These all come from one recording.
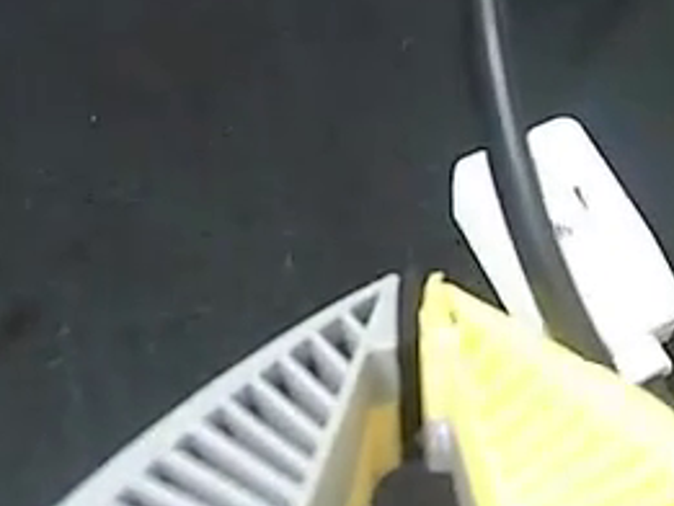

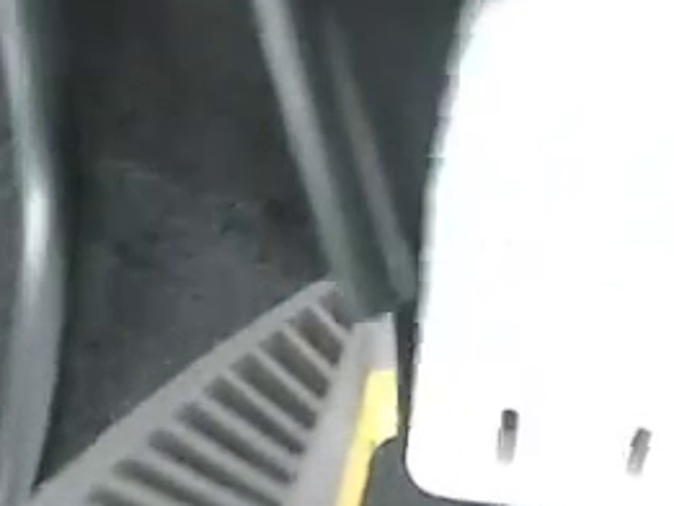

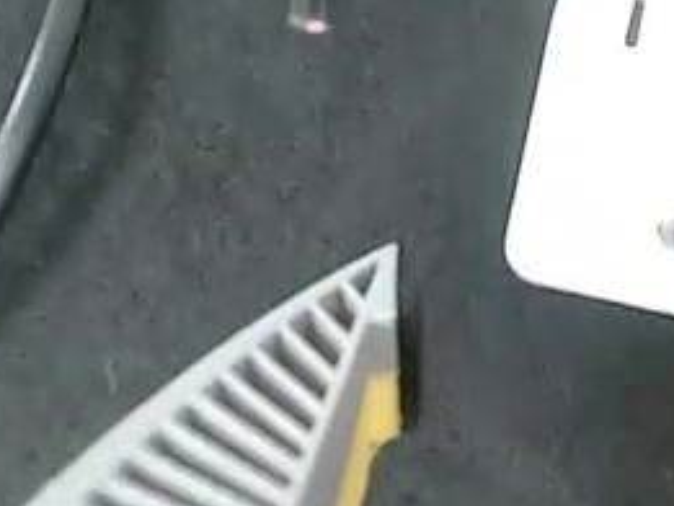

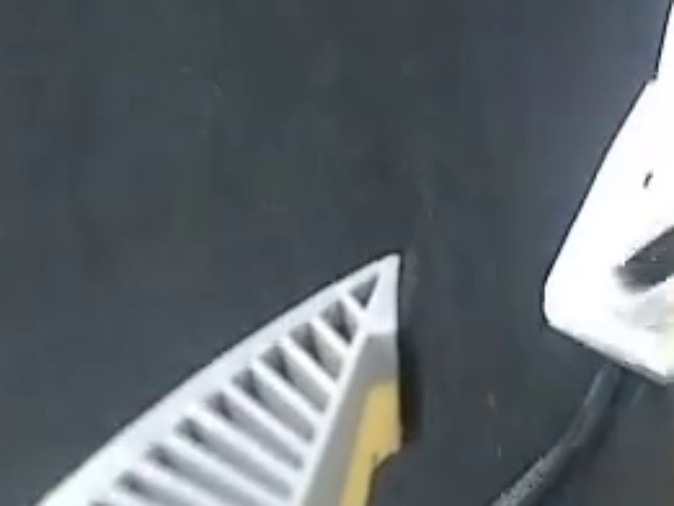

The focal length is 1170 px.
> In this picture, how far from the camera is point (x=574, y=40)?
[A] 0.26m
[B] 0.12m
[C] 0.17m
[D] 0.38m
[A]
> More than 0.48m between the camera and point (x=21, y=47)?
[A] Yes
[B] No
[B]
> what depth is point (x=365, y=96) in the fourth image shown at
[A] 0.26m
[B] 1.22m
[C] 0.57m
[A]
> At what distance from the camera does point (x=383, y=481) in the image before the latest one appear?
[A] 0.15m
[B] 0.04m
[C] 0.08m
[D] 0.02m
[A]
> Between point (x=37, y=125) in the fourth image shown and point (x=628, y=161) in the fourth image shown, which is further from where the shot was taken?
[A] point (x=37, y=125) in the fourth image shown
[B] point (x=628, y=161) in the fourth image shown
[A]
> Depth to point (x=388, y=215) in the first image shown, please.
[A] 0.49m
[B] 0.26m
[B]
